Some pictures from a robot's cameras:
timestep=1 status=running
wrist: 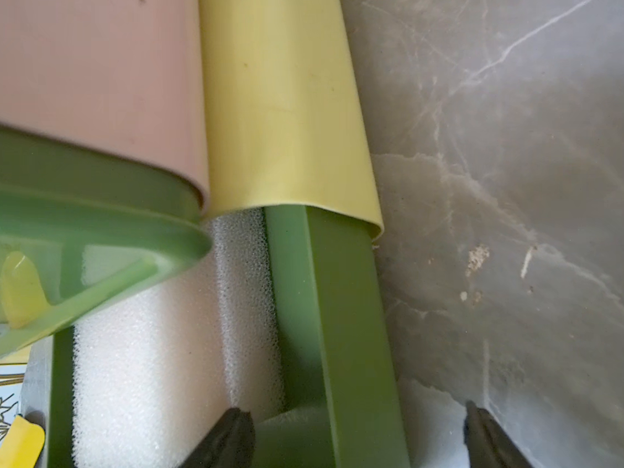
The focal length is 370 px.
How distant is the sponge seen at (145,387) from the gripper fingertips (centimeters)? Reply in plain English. The distance from the fingertips to the sponge seen at (145,387) is 7.4 centimeters.
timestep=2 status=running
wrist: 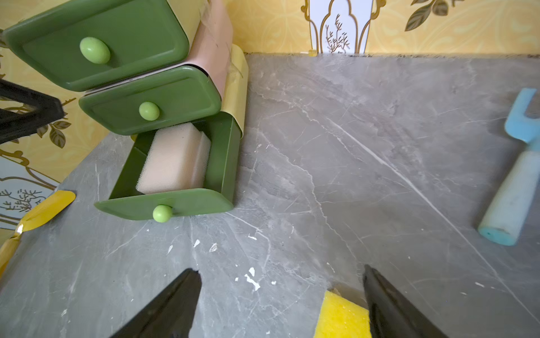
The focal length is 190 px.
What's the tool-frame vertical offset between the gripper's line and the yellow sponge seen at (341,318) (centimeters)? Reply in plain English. In the end effector frame, the vertical misalignment between the approach axis and the yellow sponge seen at (341,318) is 11.0 centimeters down.
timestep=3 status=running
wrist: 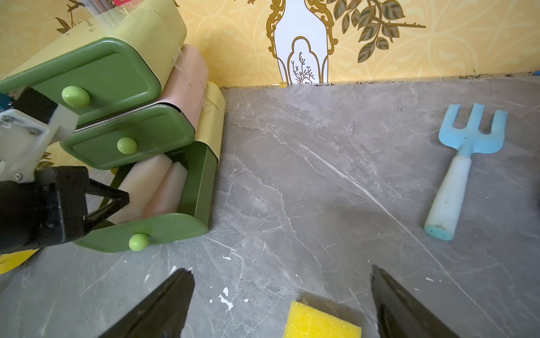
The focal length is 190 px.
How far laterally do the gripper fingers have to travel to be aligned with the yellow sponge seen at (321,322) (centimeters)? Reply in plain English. The left/right gap between the gripper fingers and the yellow sponge seen at (321,322) measures 4.4 centimeters to the right.
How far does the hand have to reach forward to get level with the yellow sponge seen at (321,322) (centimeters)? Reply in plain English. The yellow sponge seen at (321,322) lies ahead of the gripper tips, along the gripper axis, by 4.4 centimeters.
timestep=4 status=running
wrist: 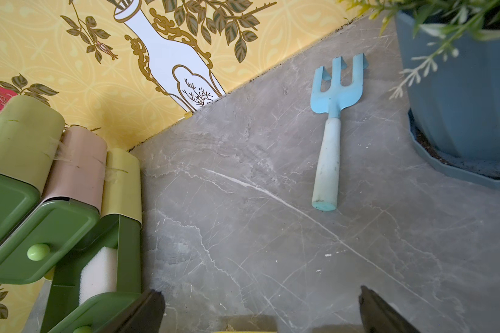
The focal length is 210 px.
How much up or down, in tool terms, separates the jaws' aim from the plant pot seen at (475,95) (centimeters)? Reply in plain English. In the wrist view, the vertical jog that puts the tool tip in line with the plant pot seen at (475,95) is 7.8 centimeters up.
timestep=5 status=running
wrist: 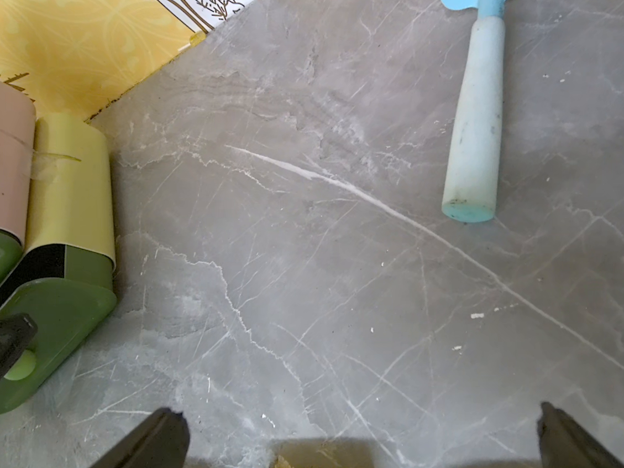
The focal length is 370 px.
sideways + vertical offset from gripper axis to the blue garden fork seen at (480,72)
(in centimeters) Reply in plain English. You point straight at the blue garden fork seen at (480,72) after moving 6.7 centimeters to the right and 6.3 centimeters up.
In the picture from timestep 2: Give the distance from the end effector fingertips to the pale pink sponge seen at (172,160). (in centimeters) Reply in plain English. The distance from the fingertips to the pale pink sponge seen at (172,160) is 25.9 centimeters.
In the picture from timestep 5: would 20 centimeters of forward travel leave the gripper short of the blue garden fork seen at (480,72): no
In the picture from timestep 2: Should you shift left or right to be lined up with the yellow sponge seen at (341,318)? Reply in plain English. The yellow sponge seen at (341,318) lies to the gripper's right.
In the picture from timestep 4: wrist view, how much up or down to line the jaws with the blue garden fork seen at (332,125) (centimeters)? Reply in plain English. Looking through the wrist camera, the vertical separation between the gripper's forward line and the blue garden fork seen at (332,125) is 3.6 centimeters up.
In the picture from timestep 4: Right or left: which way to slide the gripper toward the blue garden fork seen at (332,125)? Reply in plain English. Horizontally, the blue garden fork seen at (332,125) is offset from the gripper to the right.
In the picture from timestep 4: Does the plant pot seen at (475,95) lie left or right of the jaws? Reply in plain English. Relative to the end effector, the plant pot seen at (475,95) falls on the right.
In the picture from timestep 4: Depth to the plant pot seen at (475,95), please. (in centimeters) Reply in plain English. By my estimate, the plant pot seen at (475,95) is 11.8 centimeters from the camera.
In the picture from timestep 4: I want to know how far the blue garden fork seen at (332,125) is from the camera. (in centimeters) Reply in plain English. The depth at the blue garden fork seen at (332,125) is 24.3 centimeters.
